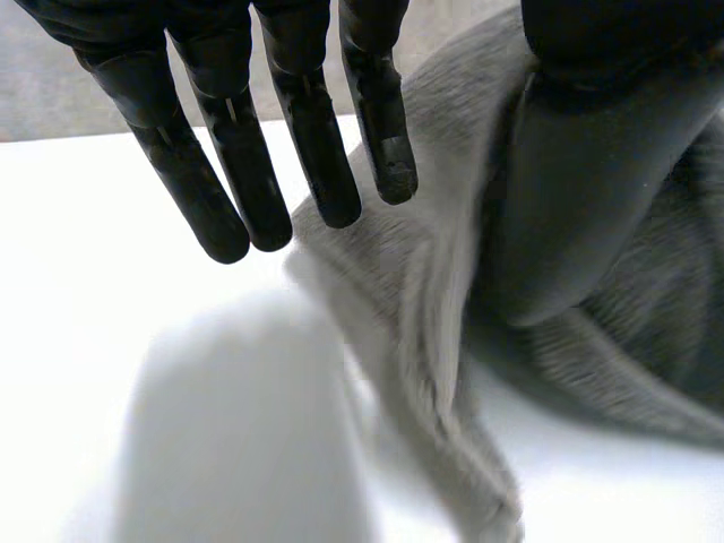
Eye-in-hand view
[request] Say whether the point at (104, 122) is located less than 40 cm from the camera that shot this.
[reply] No
